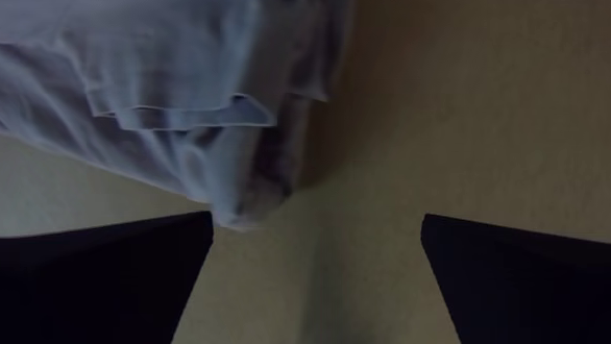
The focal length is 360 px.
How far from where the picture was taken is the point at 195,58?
17.4cm

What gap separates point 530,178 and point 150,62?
28.2 centimetres

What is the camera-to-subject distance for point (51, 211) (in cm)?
27.5

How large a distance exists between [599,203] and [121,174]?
41.2 centimetres

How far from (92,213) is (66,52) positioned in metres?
0.138

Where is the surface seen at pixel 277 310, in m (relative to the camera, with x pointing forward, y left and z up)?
(0.301, 0.025, -0.123)

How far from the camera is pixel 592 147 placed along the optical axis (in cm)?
23.5

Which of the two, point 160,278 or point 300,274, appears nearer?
point 160,278

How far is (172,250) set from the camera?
0.284ft

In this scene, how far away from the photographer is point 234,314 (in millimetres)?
306

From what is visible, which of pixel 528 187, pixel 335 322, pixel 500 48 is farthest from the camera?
pixel 335 322

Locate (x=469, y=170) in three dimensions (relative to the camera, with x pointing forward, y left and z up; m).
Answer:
(0.247, -0.121, -0.001)

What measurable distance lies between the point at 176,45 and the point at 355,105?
120mm

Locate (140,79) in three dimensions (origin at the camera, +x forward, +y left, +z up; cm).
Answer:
(18.0, 9.3, 4.9)

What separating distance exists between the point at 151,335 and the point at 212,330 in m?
0.271

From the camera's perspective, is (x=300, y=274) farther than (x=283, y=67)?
Yes

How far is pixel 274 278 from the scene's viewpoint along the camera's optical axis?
0.944ft

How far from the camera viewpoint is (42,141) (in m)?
0.238

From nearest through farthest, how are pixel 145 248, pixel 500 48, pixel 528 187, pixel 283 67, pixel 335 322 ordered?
pixel 145 248 → pixel 283 67 → pixel 500 48 → pixel 528 187 → pixel 335 322

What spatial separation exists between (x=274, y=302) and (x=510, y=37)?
0.282m

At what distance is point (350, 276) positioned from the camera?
284 millimetres

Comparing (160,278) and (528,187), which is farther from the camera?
(528,187)

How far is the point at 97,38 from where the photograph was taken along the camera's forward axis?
19.1 centimetres
